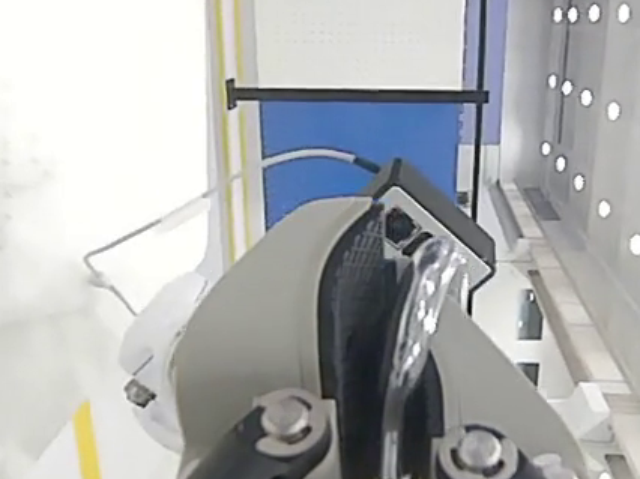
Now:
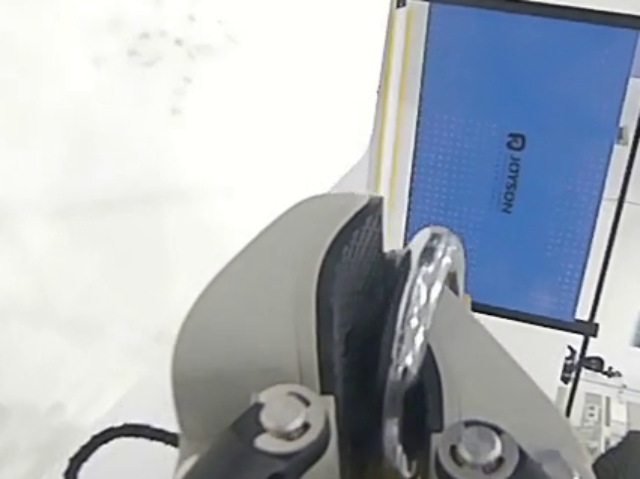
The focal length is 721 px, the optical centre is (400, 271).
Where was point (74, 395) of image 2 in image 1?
out of view
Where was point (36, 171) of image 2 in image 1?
out of view
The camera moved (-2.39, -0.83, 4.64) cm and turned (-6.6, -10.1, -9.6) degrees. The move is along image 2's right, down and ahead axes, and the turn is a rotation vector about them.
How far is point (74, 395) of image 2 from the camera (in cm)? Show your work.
In image 1: out of view, so can't triangulate
Estimated depth ~ 34.5 cm
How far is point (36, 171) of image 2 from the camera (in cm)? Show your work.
In image 1: out of view, so can't triangulate
Estimated depth ~ 27.7 cm
